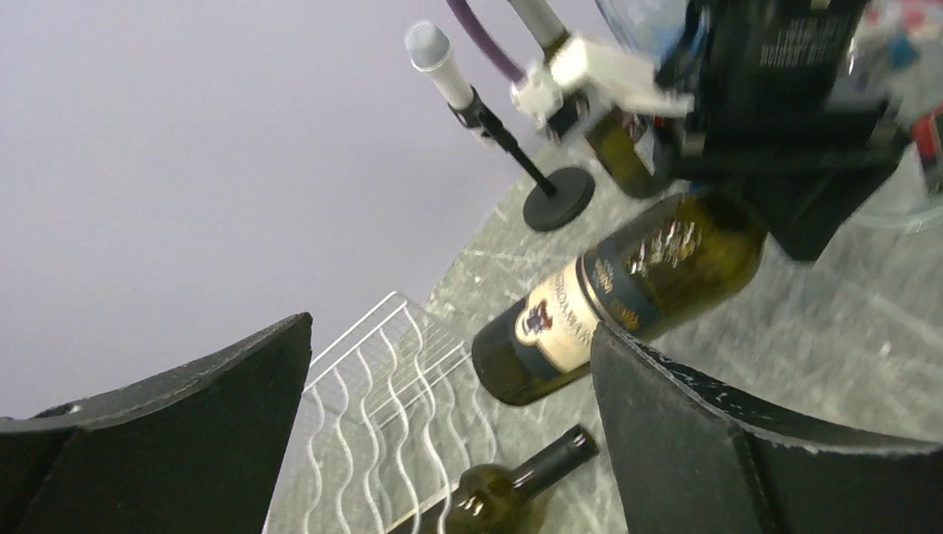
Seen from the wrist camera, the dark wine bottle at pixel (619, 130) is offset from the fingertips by 6.4 inches right.
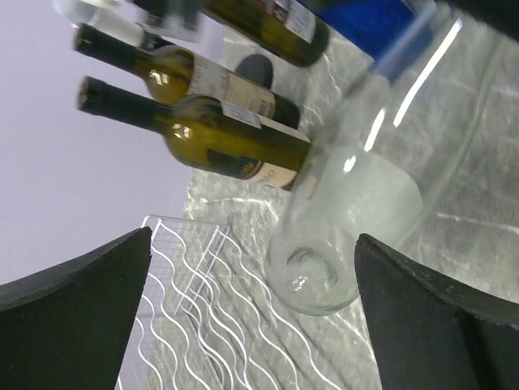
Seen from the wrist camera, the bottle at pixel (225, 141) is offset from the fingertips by 1.4 inches left.
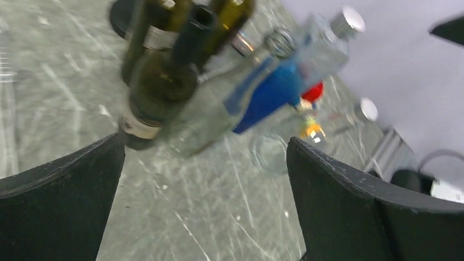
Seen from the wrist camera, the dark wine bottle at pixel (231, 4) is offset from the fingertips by 1.0 inches right.
